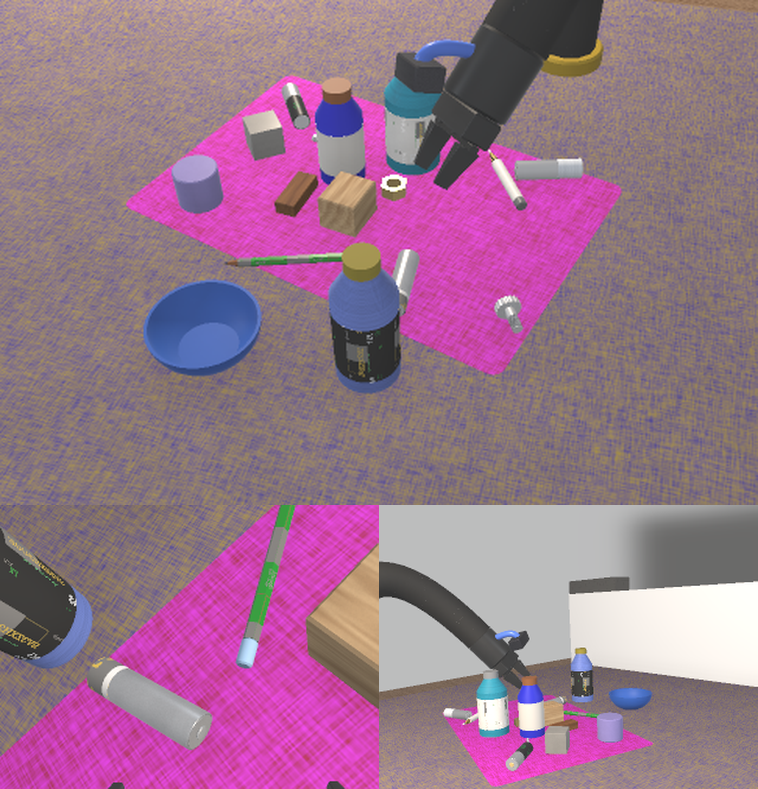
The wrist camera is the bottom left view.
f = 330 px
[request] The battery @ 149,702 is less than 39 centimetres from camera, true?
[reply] Yes
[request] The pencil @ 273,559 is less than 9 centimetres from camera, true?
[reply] No
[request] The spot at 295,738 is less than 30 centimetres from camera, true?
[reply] Yes
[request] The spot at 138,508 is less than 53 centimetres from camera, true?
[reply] Yes
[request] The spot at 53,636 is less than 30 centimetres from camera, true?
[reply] Yes
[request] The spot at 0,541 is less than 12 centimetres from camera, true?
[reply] No
